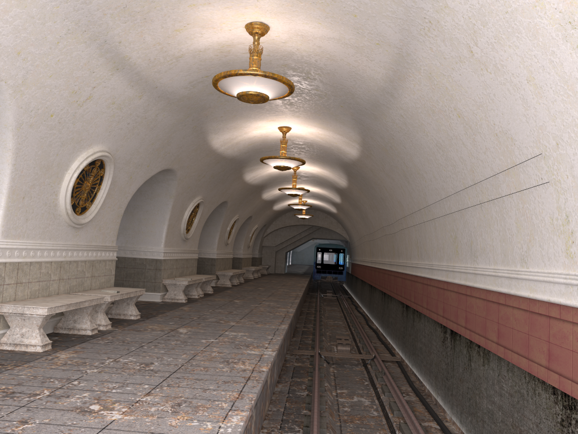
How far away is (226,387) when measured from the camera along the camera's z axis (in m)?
4.60

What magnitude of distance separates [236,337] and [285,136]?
510 cm

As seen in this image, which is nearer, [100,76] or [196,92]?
[100,76]

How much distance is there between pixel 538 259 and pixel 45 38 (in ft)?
16.7

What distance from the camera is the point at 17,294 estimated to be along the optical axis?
6052mm

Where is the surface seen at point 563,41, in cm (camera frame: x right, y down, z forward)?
(179, -114, 326)

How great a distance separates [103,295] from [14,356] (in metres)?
2.02

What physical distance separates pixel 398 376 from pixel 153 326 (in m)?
4.91

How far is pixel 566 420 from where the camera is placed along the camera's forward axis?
4061mm

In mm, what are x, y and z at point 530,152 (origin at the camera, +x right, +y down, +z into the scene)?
(2071, -555, 4296)

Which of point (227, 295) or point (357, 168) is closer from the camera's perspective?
point (357, 168)

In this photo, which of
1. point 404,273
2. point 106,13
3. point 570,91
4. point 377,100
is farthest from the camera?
point 404,273

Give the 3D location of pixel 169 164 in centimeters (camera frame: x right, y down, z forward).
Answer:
(-238, -105, 992)

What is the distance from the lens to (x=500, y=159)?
494 centimetres

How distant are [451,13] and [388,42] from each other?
4.25 ft

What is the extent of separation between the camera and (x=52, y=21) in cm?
477

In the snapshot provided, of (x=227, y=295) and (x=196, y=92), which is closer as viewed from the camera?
(x=196, y=92)

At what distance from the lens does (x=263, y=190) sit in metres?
19.2

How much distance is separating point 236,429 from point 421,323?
696 cm

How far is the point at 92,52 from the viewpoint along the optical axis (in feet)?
18.3

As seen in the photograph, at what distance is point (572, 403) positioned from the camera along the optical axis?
13.1 ft

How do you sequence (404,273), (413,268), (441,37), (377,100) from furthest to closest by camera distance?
(404,273) → (413,268) → (377,100) → (441,37)

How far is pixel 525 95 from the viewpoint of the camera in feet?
13.1
